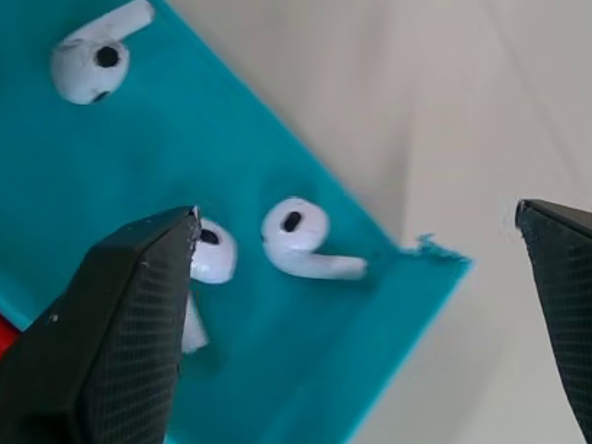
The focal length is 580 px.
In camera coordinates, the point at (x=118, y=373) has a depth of 6.6 cm.
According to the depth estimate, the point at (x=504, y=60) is 21.2 cm from the camera.
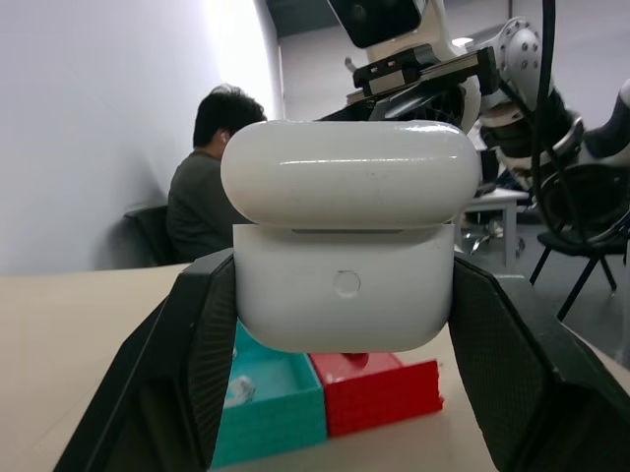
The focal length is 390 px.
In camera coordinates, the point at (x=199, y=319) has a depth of 6.6 cm.
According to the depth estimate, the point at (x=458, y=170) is 7.7 cm from the camera.
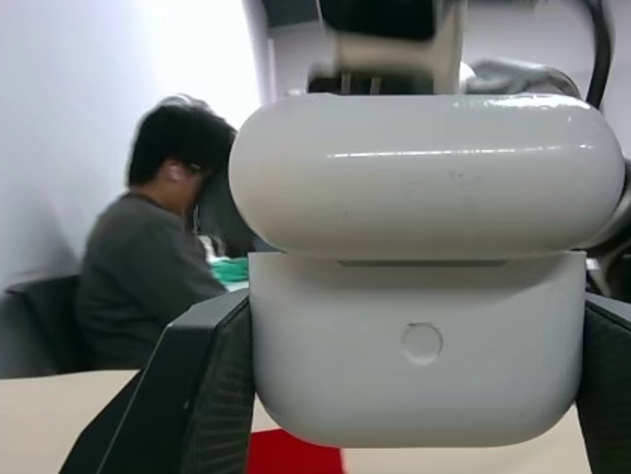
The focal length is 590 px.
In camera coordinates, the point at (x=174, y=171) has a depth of 112.5 cm.
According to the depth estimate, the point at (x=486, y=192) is 7.4 cm from the camera.
